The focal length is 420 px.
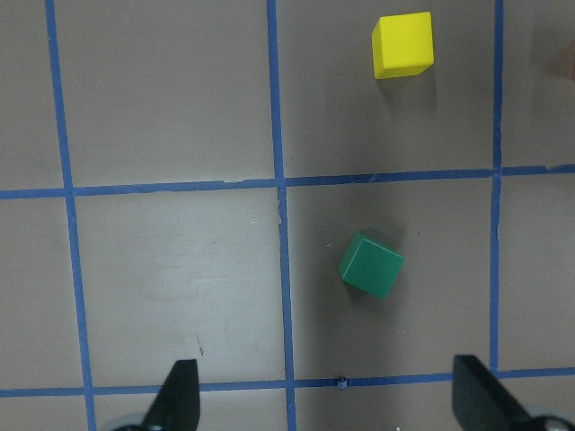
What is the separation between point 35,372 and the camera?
521 millimetres

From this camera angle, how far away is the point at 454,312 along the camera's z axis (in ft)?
1.631

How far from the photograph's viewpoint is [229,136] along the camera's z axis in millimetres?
469

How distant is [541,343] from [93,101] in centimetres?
59.1

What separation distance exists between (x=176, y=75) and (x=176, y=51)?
0.025 m

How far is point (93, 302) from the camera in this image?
1.651ft

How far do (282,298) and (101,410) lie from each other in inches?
10.78

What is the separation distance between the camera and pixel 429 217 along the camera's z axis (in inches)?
18.85

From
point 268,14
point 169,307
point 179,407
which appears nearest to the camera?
point 179,407

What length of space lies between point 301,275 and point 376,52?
0.259 meters

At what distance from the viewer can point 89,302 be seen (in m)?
0.503

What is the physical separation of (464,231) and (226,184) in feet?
0.902

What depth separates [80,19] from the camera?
44.9 centimetres

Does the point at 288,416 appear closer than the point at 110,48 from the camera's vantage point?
No

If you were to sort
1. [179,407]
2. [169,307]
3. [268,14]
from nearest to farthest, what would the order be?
[179,407] < [268,14] < [169,307]

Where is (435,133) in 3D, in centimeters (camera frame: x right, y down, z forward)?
(15.4, -8.9, 46.0)

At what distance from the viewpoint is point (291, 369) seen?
0.516 metres

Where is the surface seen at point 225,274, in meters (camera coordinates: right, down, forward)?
(-0.081, 0.071, 0.496)

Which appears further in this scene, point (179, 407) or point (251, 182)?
point (251, 182)

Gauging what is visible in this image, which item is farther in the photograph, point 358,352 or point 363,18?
point 358,352

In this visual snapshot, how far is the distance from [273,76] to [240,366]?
34.5 cm

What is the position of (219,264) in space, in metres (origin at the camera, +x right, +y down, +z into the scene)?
(-0.088, 0.059, 0.494)

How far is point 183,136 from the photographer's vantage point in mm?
470
